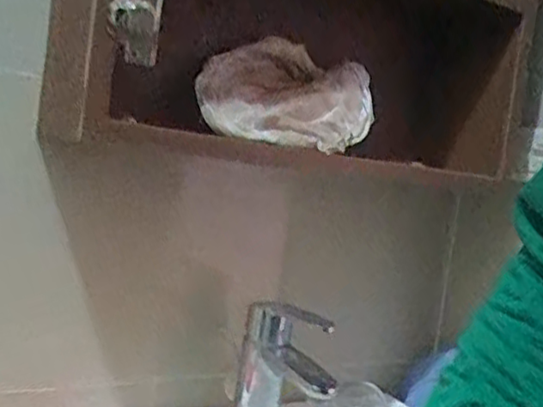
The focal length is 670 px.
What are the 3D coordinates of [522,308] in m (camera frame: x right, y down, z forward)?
(0.145, 0.061, 0.382)

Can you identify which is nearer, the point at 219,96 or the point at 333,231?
the point at 219,96

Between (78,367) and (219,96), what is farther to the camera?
(78,367)

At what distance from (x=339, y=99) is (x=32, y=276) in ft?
1.104

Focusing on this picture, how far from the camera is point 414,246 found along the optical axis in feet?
3.104

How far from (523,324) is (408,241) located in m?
0.567

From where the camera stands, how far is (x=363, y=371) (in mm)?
929

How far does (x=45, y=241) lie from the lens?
582 millimetres

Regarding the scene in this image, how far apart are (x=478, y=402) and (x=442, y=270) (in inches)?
24.32

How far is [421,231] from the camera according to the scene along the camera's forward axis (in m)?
0.947

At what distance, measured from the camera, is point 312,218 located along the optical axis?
83.7cm

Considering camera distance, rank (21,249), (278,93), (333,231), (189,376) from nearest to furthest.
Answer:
1. (21,249)
2. (278,93)
3. (189,376)
4. (333,231)

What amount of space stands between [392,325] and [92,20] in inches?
24.14

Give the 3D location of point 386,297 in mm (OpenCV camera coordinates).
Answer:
(160, 131, 936)

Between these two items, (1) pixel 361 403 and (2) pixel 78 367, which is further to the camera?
(1) pixel 361 403

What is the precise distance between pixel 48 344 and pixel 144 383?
11.7 cm

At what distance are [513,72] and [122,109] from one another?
1.422ft

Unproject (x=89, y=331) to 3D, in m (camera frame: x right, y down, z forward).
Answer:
(-0.179, 0.126, 0.674)

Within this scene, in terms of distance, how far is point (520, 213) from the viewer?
0.394m

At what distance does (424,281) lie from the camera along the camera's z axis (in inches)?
37.77

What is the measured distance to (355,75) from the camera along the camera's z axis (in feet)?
2.294

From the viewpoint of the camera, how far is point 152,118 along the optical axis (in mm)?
642

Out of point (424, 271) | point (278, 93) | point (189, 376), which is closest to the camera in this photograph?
point (278, 93)
